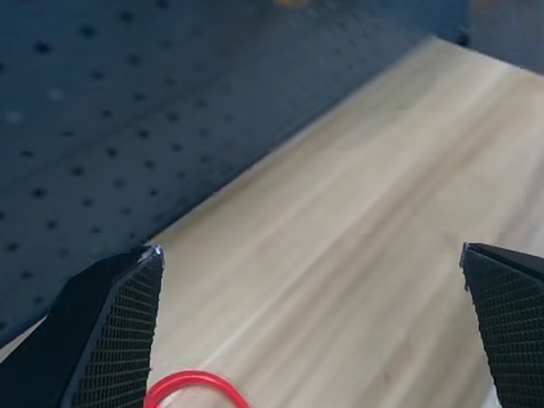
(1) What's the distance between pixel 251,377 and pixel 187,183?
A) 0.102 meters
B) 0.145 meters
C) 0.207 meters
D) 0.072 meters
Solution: B
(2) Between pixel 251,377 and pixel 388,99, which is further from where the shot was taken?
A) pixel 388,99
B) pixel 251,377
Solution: A
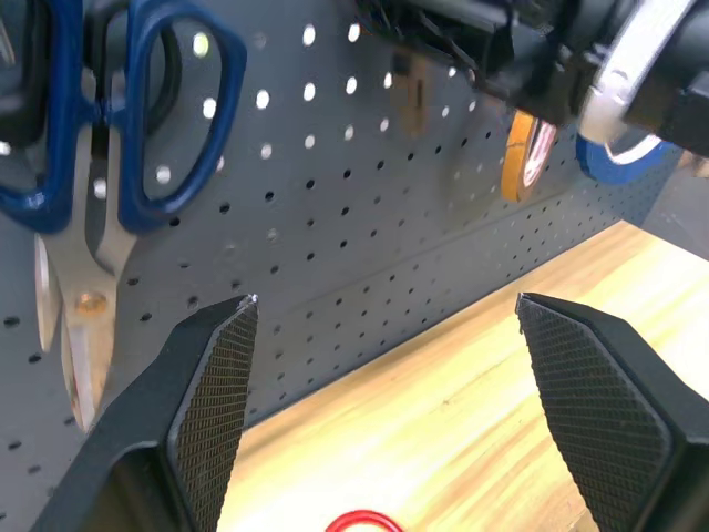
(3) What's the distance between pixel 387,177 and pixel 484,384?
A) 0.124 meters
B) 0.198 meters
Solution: B
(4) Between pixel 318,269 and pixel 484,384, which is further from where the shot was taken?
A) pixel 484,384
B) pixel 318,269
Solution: A
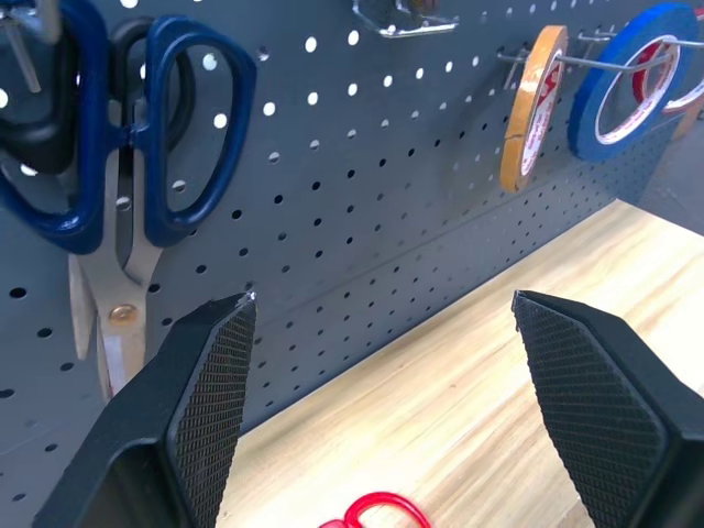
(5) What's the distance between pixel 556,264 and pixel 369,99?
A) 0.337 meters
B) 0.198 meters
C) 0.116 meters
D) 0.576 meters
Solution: A
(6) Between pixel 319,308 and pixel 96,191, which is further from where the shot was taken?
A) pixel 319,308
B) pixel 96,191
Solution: A
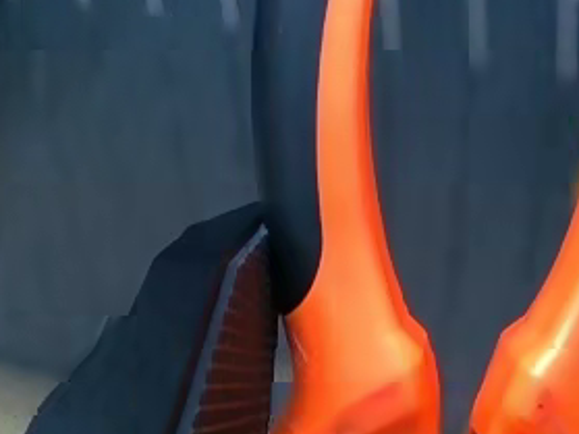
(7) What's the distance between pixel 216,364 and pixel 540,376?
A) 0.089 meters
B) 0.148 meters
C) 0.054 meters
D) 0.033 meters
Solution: D
